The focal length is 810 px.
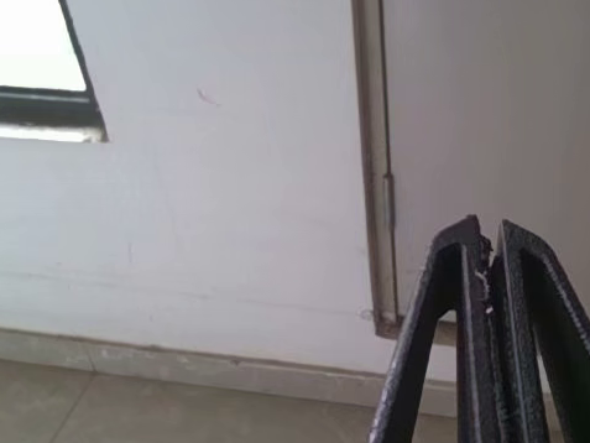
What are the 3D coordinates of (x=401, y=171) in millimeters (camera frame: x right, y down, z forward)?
(164, -75, 1217)

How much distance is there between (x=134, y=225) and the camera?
140.6cm

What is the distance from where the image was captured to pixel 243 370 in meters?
1.544

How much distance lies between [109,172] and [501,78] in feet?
2.100

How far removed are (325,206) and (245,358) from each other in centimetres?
41.7

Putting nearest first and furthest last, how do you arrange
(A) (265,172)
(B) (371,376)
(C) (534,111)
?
(C) (534,111) → (A) (265,172) → (B) (371,376)

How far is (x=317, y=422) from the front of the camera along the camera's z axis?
4.885 feet

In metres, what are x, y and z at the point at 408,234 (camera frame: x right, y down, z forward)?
(0.185, 0.021, 1.281)

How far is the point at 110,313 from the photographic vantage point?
1.570 metres

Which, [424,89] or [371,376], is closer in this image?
[424,89]

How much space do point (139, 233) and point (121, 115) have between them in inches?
8.97

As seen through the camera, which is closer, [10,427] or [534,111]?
[534,111]

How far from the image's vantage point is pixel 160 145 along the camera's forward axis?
1.283 m

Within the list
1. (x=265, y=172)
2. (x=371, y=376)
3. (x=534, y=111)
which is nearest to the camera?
(x=534, y=111)

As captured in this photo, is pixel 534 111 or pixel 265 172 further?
pixel 265 172

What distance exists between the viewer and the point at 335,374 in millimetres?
1478

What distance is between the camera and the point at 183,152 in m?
1.279

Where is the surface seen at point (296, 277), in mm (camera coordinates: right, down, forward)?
(8, 96, 1372)

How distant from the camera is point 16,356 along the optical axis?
1.718 metres

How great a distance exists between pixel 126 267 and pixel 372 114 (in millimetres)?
559

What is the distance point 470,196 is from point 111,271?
665 mm

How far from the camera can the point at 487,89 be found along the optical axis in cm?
109.1

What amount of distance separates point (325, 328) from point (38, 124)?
1.864ft
